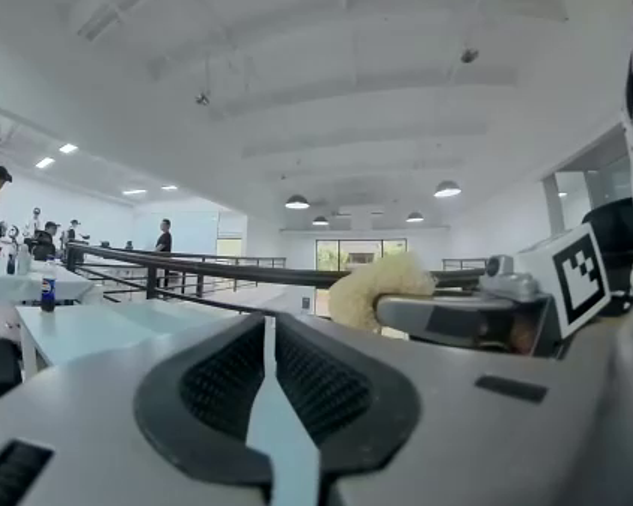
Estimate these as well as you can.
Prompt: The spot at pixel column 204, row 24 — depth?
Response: 1.57 meters, roughly.

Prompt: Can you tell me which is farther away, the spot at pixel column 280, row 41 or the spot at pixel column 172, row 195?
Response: I'd go with the spot at pixel column 172, row 195.

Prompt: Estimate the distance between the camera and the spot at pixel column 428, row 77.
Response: Approximately 2.85 meters.

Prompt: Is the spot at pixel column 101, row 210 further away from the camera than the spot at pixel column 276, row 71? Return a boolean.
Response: True

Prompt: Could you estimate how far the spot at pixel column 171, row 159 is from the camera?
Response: The depth is 3.07 meters.

